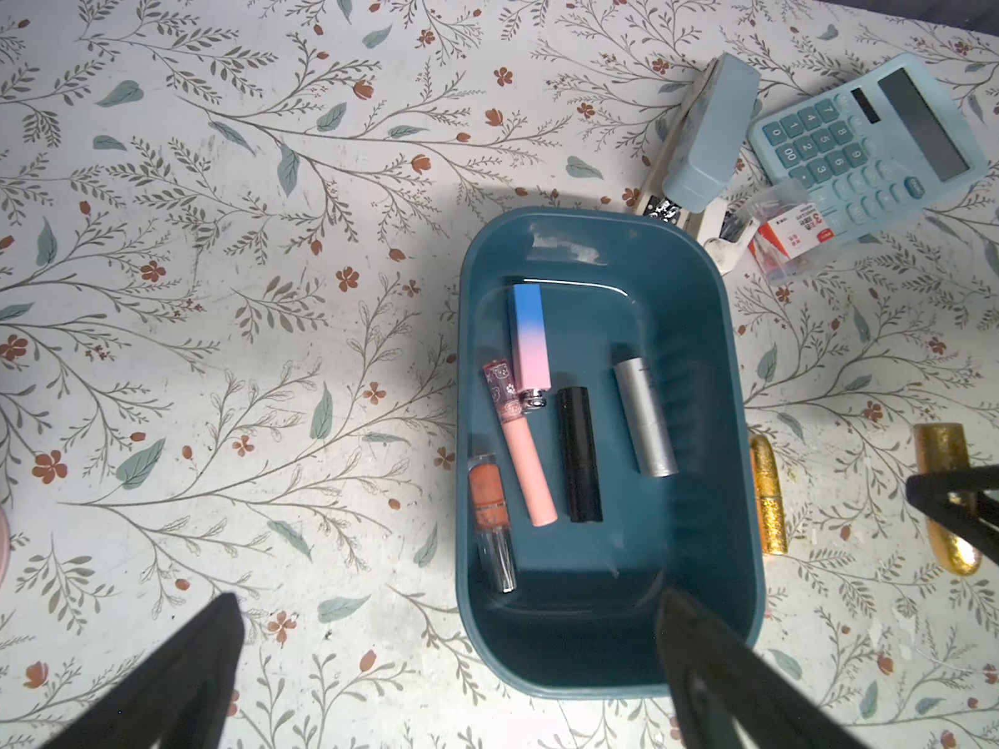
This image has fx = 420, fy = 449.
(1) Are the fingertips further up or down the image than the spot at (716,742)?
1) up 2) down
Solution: 1
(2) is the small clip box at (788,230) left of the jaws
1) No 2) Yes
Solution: 1
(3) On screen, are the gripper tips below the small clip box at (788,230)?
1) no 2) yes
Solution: 2
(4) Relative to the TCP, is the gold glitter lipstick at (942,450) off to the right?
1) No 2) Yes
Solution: 2
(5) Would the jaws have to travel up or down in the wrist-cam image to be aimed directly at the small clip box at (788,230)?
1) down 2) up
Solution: 2
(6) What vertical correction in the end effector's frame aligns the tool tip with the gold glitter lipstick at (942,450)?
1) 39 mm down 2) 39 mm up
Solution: 1
